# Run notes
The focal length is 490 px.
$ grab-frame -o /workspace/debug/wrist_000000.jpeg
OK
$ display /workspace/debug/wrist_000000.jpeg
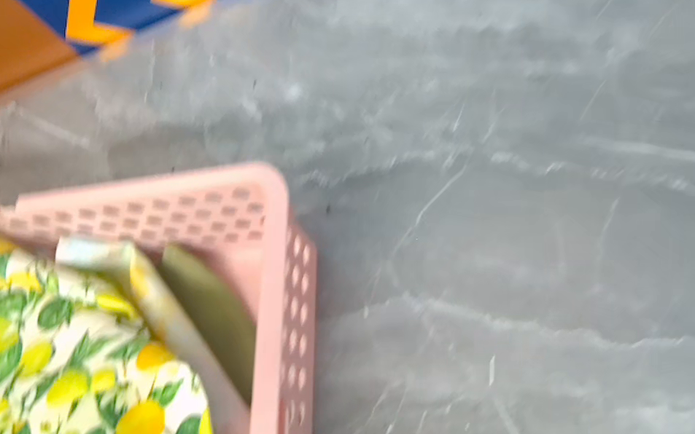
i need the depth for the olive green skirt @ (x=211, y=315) about 0.288 meters
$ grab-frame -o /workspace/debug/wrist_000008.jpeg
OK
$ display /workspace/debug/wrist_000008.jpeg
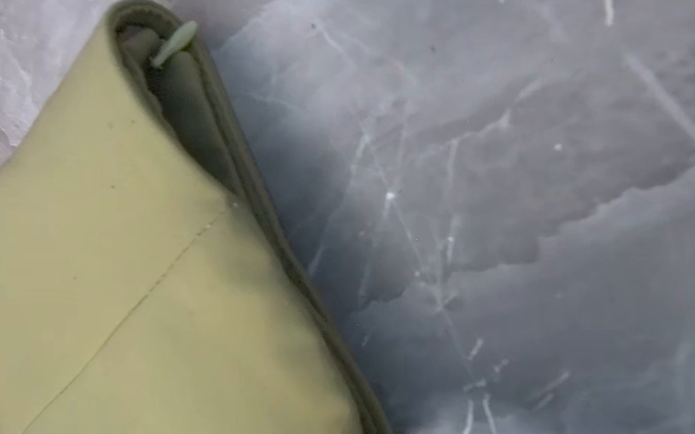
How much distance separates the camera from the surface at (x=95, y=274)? about 0.143 meters
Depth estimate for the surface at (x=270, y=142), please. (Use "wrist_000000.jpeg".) about 0.331 meters
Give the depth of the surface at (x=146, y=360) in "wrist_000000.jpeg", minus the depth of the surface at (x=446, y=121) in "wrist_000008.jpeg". 0.138 meters
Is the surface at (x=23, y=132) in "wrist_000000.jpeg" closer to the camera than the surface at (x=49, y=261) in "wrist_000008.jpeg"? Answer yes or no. no
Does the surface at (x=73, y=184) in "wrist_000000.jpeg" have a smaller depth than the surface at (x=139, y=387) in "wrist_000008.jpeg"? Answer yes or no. no
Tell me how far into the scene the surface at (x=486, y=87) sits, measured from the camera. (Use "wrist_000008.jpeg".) about 0.100 meters
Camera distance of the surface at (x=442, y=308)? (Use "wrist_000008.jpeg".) about 0.110 meters
